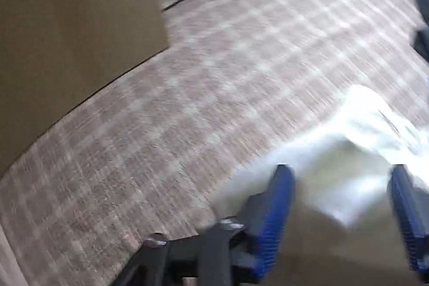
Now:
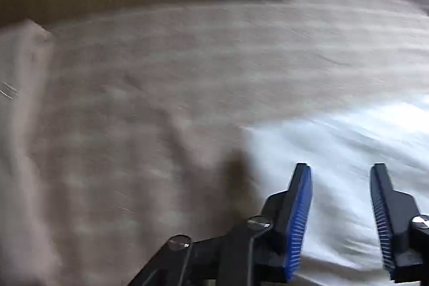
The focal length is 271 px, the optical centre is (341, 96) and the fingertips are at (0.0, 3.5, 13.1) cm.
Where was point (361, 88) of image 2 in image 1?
[283, 119]
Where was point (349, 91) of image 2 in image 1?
[272, 131]
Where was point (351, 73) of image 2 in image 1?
[268, 105]
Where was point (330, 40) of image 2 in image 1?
[234, 73]
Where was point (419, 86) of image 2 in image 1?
[345, 80]
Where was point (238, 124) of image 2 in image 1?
[186, 226]
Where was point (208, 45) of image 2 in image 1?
[118, 151]
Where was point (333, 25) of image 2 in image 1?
[233, 50]
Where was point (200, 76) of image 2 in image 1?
[129, 191]
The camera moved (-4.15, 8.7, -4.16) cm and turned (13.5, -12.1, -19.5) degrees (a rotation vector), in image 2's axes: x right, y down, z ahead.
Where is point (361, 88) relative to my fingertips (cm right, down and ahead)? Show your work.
In image 1: (283, 119)
Lens distortion: small
With the camera's turn undone = (283, 119) rotated by (-13.5, 12.1, 19.5) degrees = (324, 172)
Shift in y = 172 - 88 = 84 px
Pixels from centre = 172 - 96 = 76 px
Depth = (focal length × move down - pixels from centre × move ahead) / shift = (271 × 8.7 - 76 × (-4.16)) / 84 = (2357.7 - (-316.16)) / 84 = 2673.86 / 84 = 31.8 cm
Right of the camera = (x - centre x) × depth / focal length = (361 - 341) × 31.8 / 271 = 2.3 cm
Down from the camera = (y - centre y) × depth / focal length = (88 - 96) × 31.8 / 271 = -0.9 cm
Offset = (right, down, depth) - fingertips = (2.3, -0.9, 31.8) - (0.0, 3.5, 13.1) = (2.3, -4.4, 18.7) cm
Between the fingers? no
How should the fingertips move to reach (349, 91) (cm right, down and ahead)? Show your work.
In image 1: (272, 131)
Lens distortion: small
With the camera's turn undone = (272, 131) rotated by (-13.5, 12.1, 19.5) degrees = (309, 179)
Shift in y = 179 - 91 = 88 px
Pixels from centre = 179 - 96 = 83 px
Depth = (focal length × move down - pixels from centre × move ahead) / shift = (271 × 8.7 - 83 × (-4.16)) / 88 = (2357.7 - (-345.28)) / 88 = 2702.98 / 88 = 30.7 cm
Right of the camera = (x - centre x) × depth / focal length = (349 - 341) × 30.7 / 271 = 0.9 cm
Down from the camera = (y - centre y) × depth / focal length = (91 - 96) × 30.7 / 271 = -0.6 cm
Offset = (right, down, depth) - fingertips = (0.9, -0.6, 30.7) - (0.0, 3.5, 13.1) = (0.9, -4.1, 17.6) cm
Between the fingers? no
